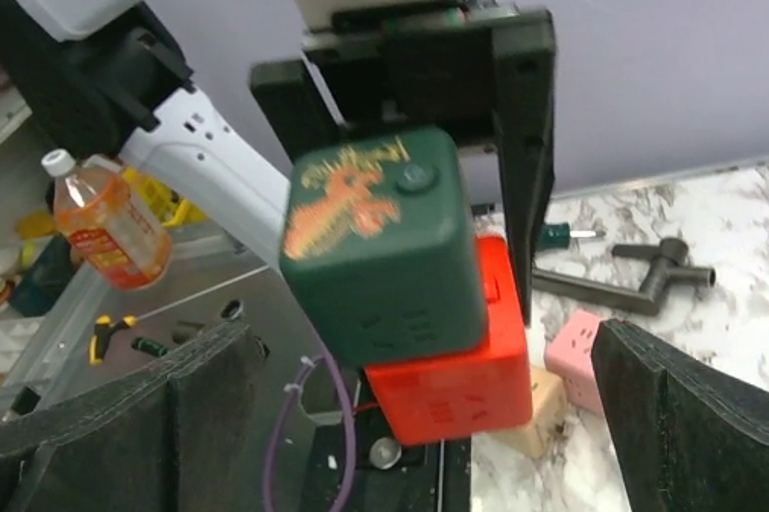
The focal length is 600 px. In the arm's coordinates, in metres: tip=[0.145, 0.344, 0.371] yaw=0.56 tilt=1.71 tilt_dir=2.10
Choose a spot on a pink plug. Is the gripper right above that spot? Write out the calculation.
Pink plug: at (570, 350)
Going straight down, the gripper lands: below the picture
Error right in the picture ≈ 0.041 m
Error up in the picture ≈ 0.220 m
Picture right, in the arm's axes = (cos(yaw), sin(yaw)) = (cos(0.56), sin(0.56)) = (0.847, 0.531)
Picture up, in the arm's axes = (-sin(yaw), cos(yaw)) = (-0.531, 0.847)
Move = error right · picture right + error up · picture up = 0.041 · (0.847, 0.531) + 0.220 · (-0.531, 0.847) = (-0.082, 0.208) m
Target = tip + move = (0.145, 0.344) + (-0.082, 0.208) = (0.063, 0.552) m
Distance to move = √((-0.082)² + 0.208²) = 0.224 m
Lined up (within 0.02 m)? 0.224 ≥ 0.02, so no
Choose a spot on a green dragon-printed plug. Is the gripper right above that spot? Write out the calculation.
Green dragon-printed plug: at (380, 269)
Going straight down, the gripper lands: below the picture
Error right in the picture ≈ -0.013 m
Error up in the picture ≈ 0.026 m
Picture right, in the arm's axes = (cos(yaw), sin(yaw)) = (cos(0.56), sin(0.56)) = (0.847, 0.531)
Picture up, in the arm's axes = (-sin(yaw), cos(yaw)) = (-0.531, 0.847)
Move = error right · picture right + error up · picture up = -0.013 · (0.847, 0.531) + 0.026 · (-0.531, 0.847) = (-0.025, 0.015) m
Target = tip + move = (0.145, 0.344) + (-0.025, 0.015) = (0.120, 0.359) m
Distance to move = √((-0.025)² + 0.015²) = 0.029 m
Lined up (within 0.02 m)? 0.029 ≥ 0.02, so no
